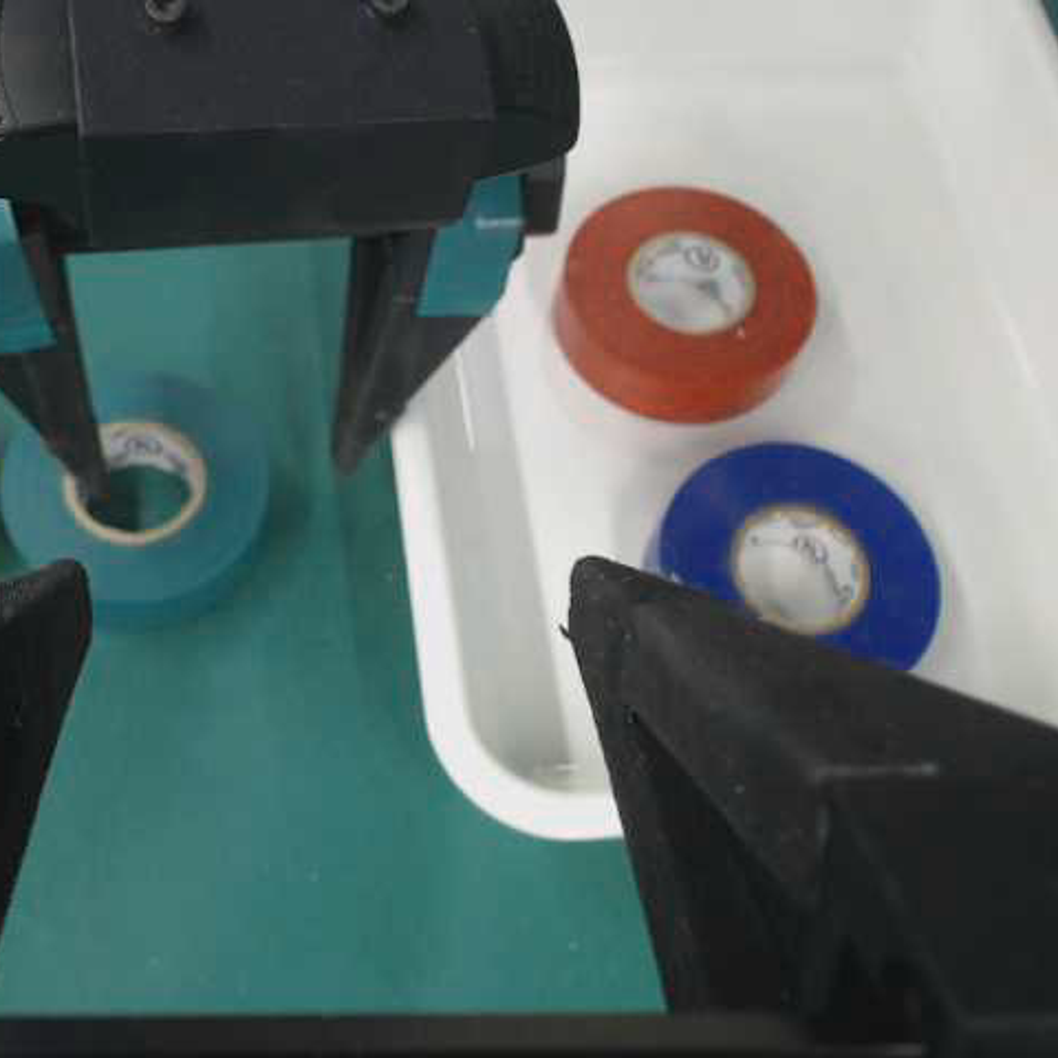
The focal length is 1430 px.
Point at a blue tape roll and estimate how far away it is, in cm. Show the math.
Location: (761, 508)
Endpoints: (684, 487), (939, 596)
Size in the image = sqrt((939 - 684)**2 + (596 - 487)**2) = 277 px
Physical size ~ 7.0 cm
Distance = focal length * physical size / size in the image = 1430 * 7.0 / 277 = 36.1 cm
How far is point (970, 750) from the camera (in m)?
0.093
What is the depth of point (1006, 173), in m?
0.437
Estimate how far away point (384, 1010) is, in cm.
32.6
